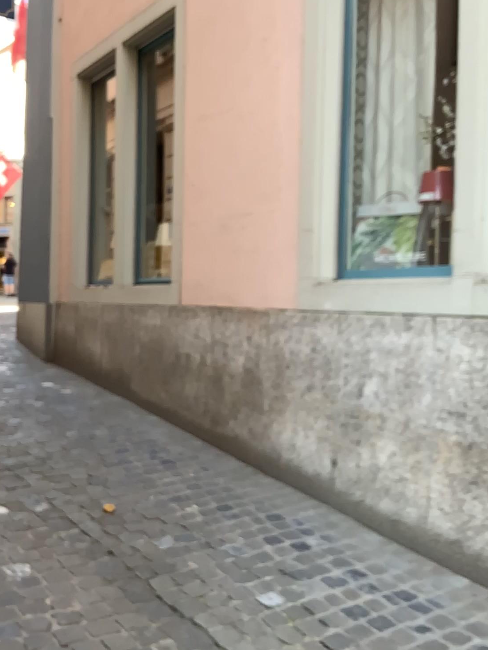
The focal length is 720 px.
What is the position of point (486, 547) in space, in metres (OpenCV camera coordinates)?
(0.97, 0.88, 2.89)

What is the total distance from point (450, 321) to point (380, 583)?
1116mm

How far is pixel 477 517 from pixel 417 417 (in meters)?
0.50

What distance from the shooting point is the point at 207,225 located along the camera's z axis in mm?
4828

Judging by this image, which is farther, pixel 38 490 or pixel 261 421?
pixel 261 421

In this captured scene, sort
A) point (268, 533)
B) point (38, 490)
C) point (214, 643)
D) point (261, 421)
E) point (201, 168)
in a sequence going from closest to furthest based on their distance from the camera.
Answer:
point (214, 643) < point (268, 533) < point (38, 490) < point (261, 421) < point (201, 168)

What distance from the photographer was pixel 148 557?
9.79 feet

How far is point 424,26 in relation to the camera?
388 cm

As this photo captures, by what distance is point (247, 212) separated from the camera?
4.44 meters

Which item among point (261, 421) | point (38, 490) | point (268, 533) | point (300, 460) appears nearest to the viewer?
point (268, 533)

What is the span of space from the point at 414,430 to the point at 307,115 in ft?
6.17

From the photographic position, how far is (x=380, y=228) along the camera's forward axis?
390cm

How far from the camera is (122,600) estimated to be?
261 cm

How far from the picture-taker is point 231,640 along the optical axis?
2.42 m

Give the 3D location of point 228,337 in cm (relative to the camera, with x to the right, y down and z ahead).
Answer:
(-10, 8, 454)

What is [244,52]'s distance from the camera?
14.7 feet

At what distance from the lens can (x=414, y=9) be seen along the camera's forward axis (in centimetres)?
389

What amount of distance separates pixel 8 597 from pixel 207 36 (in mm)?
3762

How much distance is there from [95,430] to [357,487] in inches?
77.5

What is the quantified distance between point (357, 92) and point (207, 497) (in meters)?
2.34

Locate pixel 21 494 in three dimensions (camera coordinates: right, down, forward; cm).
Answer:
(-110, 84, 354)

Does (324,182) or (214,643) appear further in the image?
(324,182)
